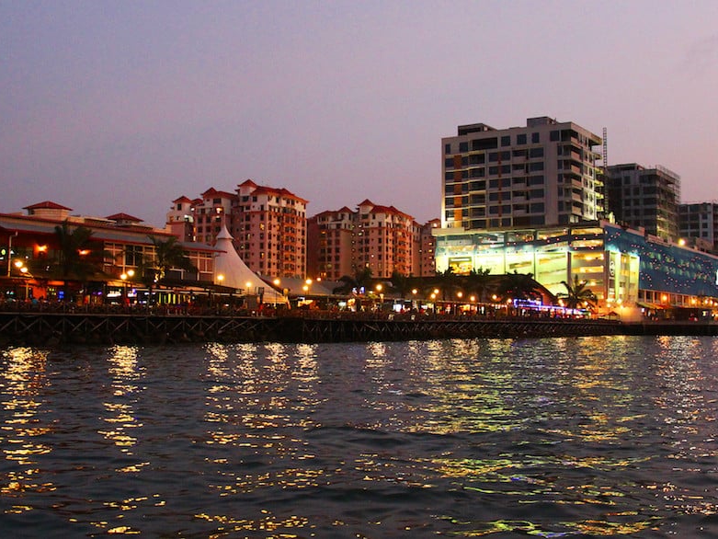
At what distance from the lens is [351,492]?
48.8ft

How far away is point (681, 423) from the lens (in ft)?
82.7

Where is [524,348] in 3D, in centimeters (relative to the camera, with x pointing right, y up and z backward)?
(1538, -732, -7928)

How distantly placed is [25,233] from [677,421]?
63794 millimetres

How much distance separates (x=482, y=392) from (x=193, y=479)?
19369 mm

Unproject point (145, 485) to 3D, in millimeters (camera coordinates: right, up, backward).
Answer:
(-3817, -3861, -14936)

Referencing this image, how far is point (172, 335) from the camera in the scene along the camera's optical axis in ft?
224

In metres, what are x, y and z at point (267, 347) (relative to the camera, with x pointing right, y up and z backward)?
(-7.19, -6.14, -66.30)

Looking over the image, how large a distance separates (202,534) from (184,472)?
429 cm

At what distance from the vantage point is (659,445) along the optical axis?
68.8 ft

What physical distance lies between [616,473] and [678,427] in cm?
799

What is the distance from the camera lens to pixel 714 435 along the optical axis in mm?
22954

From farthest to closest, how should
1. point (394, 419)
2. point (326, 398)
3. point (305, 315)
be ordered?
point (305, 315) > point (326, 398) > point (394, 419)

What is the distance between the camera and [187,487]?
48.5 feet

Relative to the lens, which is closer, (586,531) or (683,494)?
(586,531)

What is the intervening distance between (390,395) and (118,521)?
18888 mm

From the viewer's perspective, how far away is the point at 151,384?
3270 centimetres

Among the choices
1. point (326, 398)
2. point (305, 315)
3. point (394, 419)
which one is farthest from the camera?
point (305, 315)

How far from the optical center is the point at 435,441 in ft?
67.2

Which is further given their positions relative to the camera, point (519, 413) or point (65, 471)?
point (519, 413)

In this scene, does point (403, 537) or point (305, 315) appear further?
point (305, 315)

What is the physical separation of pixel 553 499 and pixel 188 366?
30414mm

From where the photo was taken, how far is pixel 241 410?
83.3 feet
